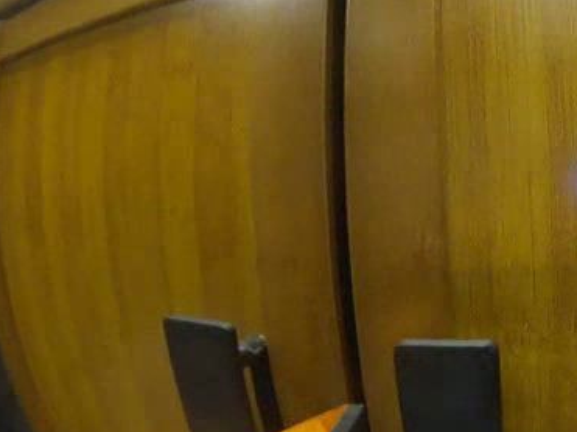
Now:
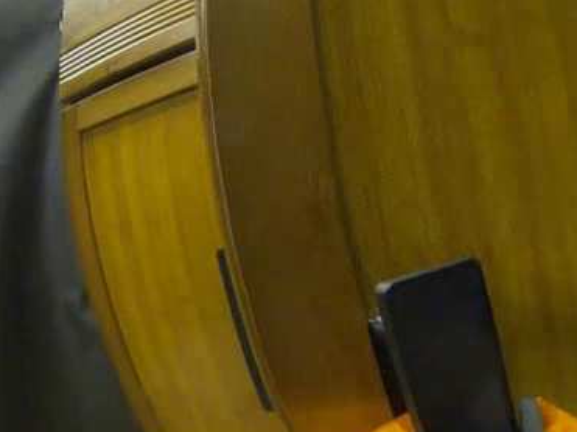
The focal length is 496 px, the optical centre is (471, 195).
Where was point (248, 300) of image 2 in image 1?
moved
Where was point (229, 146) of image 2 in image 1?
moved
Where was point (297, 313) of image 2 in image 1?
moved
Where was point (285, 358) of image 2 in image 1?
moved
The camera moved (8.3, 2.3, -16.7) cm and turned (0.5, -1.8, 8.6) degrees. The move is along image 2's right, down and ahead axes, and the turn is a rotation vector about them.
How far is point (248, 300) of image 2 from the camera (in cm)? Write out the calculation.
Match in image 1: it moved, so can't triangulate
Depth ≈ 12.7 cm
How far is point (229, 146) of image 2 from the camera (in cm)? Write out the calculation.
Match in image 1: it moved, so can't triangulate
Depth ≈ 12.8 cm
